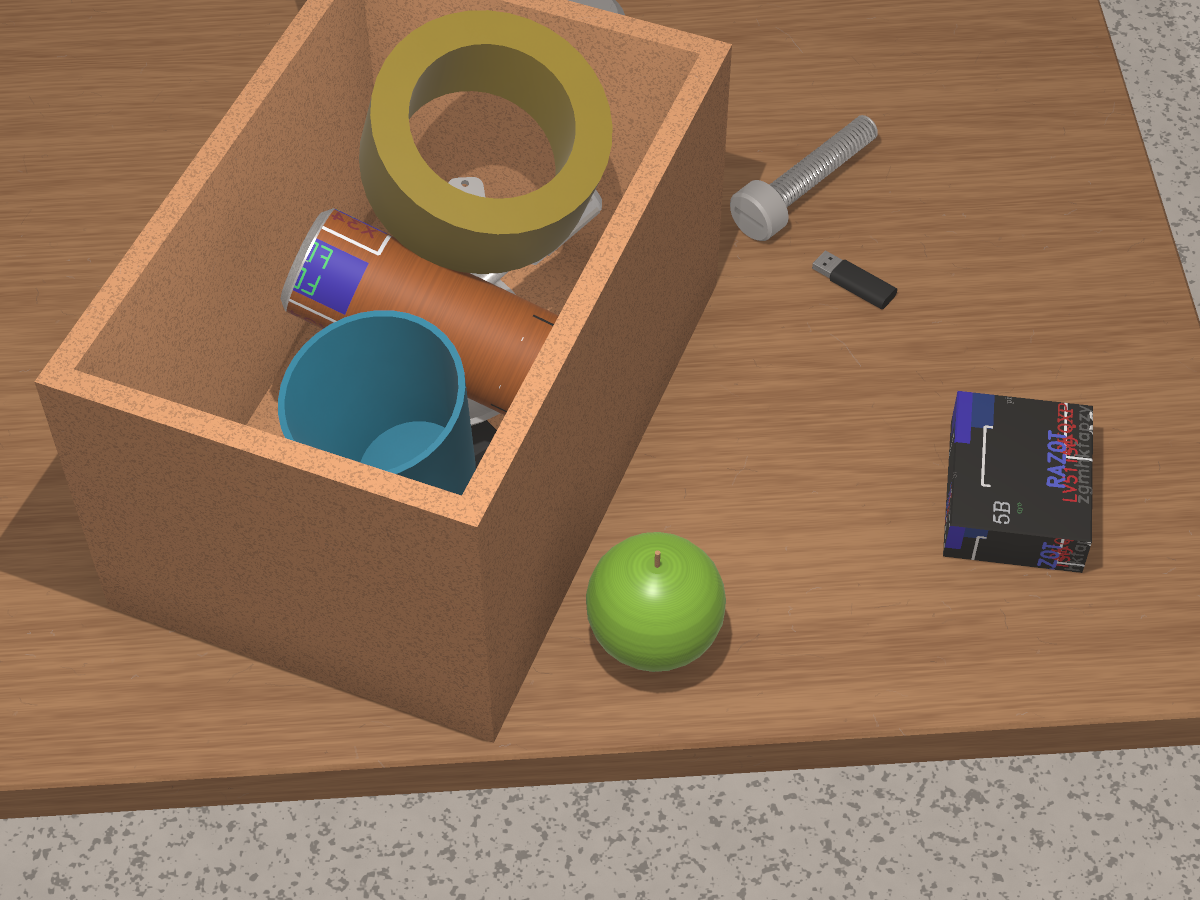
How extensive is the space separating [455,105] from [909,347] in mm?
266

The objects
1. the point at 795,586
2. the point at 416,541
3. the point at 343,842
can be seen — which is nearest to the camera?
the point at 416,541

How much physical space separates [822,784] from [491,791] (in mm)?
283

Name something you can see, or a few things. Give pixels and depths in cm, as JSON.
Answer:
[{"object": "USB stick", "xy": [855, 280], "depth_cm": 114.9}]

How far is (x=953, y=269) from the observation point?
1164 mm

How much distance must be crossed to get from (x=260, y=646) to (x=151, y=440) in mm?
145

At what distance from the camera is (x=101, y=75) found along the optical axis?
49.44 inches

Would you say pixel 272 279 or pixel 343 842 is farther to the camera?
pixel 343 842

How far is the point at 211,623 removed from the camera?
1005 millimetres

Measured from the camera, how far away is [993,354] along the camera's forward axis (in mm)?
1128

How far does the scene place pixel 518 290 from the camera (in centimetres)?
115.1

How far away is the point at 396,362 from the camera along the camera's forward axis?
0.974 meters

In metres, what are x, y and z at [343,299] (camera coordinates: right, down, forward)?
(-0.117, -0.068, 0.987)

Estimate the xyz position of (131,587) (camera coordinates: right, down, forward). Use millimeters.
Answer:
(-218, 64, 1008)

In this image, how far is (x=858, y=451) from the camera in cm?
109.0

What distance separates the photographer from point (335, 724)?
99.4 centimetres

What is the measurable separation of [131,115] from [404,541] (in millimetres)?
460

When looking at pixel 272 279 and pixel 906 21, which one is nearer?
pixel 272 279
